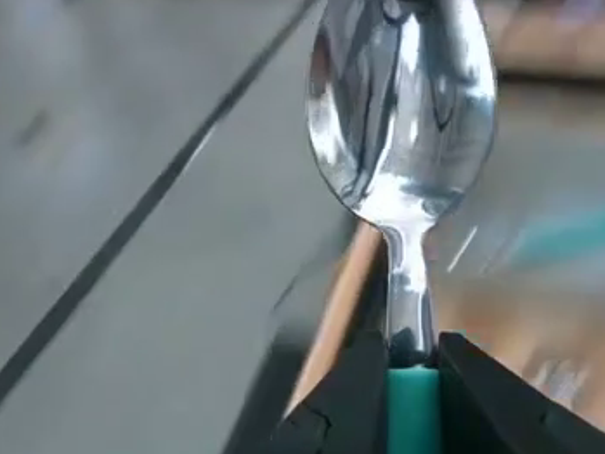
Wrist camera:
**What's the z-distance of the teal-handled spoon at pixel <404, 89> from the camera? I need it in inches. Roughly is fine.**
4 in

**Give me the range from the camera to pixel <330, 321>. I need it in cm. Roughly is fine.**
41 cm

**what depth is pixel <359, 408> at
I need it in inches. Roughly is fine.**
3 in

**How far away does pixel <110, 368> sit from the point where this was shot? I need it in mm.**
1478 mm

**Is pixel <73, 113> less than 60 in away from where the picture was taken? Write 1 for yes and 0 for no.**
0

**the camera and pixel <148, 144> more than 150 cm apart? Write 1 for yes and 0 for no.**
1

